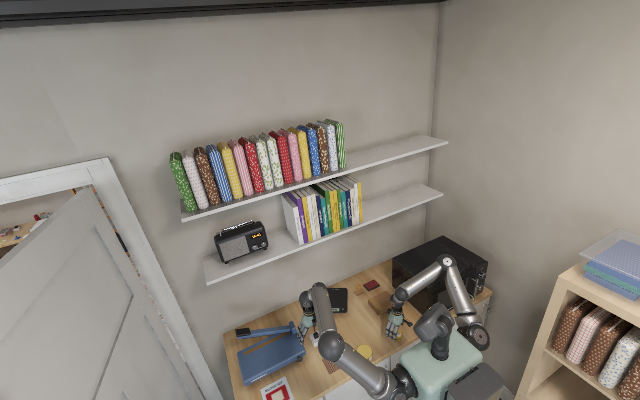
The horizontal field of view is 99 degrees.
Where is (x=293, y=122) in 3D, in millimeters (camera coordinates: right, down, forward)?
(-142, -416, 1486)

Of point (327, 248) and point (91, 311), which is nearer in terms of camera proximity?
point (91, 311)

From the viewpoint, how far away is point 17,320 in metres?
0.694

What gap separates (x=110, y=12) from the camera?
1020 mm

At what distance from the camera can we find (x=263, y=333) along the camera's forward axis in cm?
157.0

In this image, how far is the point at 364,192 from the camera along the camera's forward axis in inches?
74.01

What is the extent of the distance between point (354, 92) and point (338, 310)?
1363mm

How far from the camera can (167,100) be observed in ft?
3.952

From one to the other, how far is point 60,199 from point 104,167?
420.5 cm

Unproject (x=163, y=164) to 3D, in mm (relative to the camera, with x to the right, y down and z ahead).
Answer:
(-727, -165, 1288)

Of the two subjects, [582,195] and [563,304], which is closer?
[563,304]

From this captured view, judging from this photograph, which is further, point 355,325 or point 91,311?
point 355,325

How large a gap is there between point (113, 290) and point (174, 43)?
106.2cm

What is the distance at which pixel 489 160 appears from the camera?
5.295ft

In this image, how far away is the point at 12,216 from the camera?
13.063ft

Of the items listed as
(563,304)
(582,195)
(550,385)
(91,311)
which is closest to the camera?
(91,311)

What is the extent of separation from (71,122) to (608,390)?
2.293 meters

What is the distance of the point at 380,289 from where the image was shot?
1.967m

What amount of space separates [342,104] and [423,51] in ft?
2.045

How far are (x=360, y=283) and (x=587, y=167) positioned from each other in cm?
142.1

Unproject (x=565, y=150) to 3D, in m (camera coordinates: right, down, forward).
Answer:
(1.122, -0.226, 1.267)

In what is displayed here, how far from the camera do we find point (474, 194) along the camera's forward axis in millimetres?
1773

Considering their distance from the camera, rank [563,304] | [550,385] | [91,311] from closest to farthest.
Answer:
[91,311], [563,304], [550,385]
